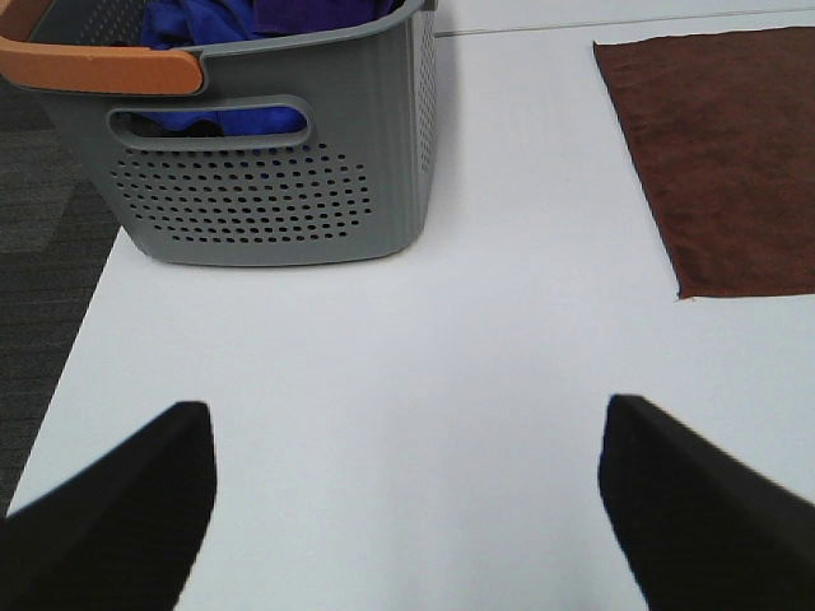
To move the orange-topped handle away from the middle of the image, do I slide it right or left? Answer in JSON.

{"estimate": "left"}

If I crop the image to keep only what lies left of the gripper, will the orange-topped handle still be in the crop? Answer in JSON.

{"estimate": "yes"}

